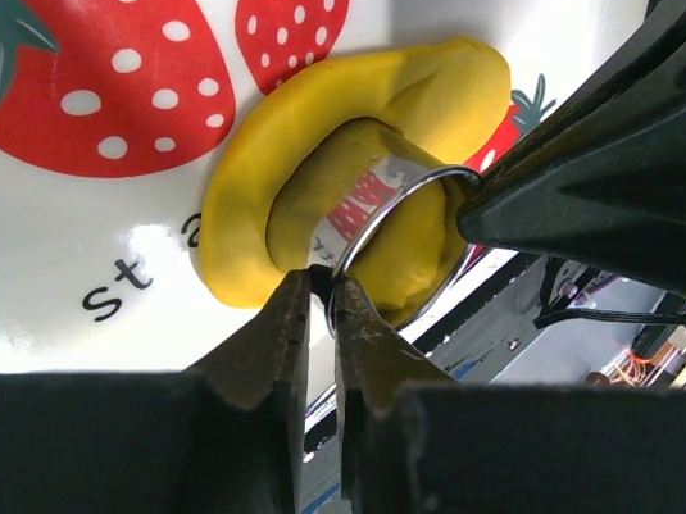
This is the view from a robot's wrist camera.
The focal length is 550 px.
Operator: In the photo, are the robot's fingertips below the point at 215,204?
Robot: Yes.
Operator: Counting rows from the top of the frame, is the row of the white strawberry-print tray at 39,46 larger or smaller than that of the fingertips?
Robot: The row number is smaller for the white strawberry-print tray at 39,46.
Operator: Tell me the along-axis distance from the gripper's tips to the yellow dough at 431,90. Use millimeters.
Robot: Close to 56 mm.
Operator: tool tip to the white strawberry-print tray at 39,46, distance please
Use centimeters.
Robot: The gap is 8.6 cm.
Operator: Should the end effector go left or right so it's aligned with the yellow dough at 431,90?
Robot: It's right for the yellow dough at 431,90.
